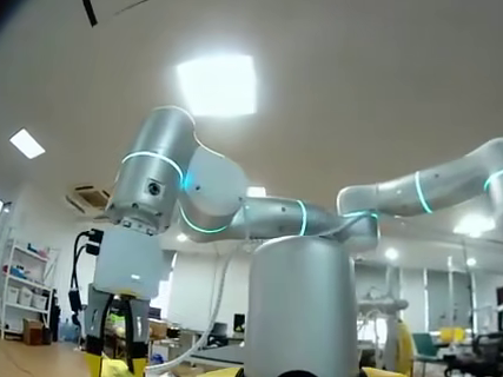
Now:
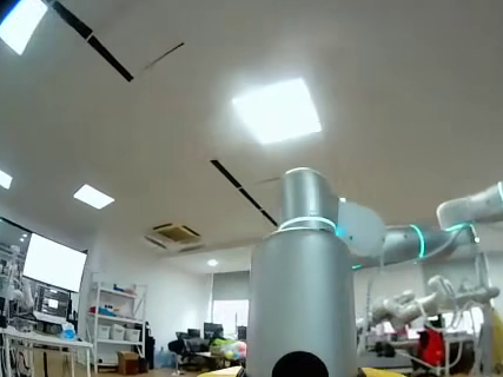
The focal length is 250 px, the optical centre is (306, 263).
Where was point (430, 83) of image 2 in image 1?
[380, 88]
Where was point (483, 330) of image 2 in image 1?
[388, 341]
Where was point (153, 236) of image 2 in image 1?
[74, 197]
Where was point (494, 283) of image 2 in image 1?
[404, 296]
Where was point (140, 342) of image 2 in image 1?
[46, 310]
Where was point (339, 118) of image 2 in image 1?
[277, 104]
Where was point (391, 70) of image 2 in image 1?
[344, 66]
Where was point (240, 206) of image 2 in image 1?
hidden
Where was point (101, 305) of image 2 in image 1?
[14, 265]
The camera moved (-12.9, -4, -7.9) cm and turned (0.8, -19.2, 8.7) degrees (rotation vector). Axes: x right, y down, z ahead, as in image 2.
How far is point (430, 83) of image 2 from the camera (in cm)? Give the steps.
Same point in image 1: (380, 88)
Lens distortion: too large to triangulate
Estimated depth ≈ 139.0 cm
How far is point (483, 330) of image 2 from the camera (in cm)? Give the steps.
Same point in image 1: (388, 341)
Lens distortion: too large to triangulate
Estimated depth ≈ 165.3 cm
